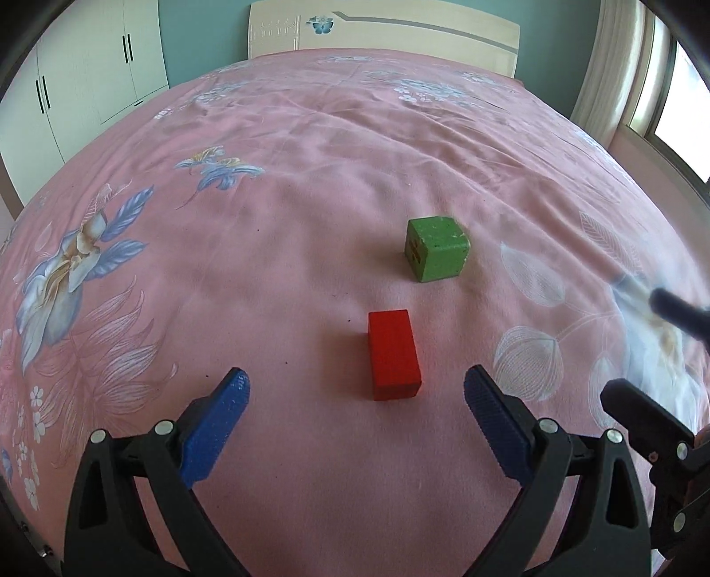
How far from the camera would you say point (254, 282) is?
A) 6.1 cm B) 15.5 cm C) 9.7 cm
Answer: B) 15.5 cm
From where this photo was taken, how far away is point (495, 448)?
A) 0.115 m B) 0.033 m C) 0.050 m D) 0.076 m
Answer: D) 0.076 m
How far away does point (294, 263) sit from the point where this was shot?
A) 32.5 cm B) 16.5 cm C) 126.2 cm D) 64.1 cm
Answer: B) 16.5 cm
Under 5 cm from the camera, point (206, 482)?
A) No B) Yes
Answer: A) No
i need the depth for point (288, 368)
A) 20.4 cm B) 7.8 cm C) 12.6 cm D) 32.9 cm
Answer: C) 12.6 cm
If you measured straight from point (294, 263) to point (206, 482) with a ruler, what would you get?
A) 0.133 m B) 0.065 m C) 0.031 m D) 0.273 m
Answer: A) 0.133 m
